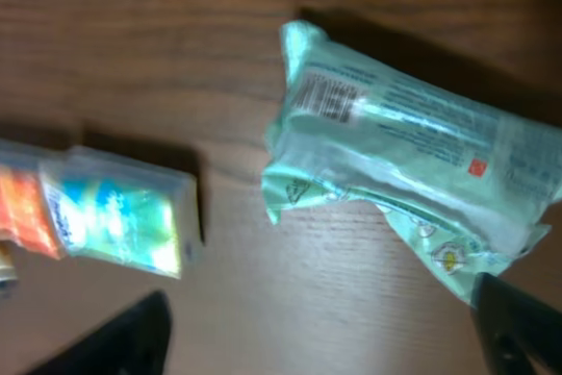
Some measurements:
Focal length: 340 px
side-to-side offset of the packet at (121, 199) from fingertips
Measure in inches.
3.7 inches left
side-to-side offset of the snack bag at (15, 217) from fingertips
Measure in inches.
6.5 inches left
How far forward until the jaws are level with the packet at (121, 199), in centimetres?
roughly 7.3 centimetres
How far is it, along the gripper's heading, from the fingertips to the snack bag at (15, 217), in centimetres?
roughly 8.8 centimetres
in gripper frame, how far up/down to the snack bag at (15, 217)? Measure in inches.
0.8 inches down
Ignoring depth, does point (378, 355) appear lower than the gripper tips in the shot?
yes
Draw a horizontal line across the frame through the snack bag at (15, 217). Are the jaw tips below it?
yes
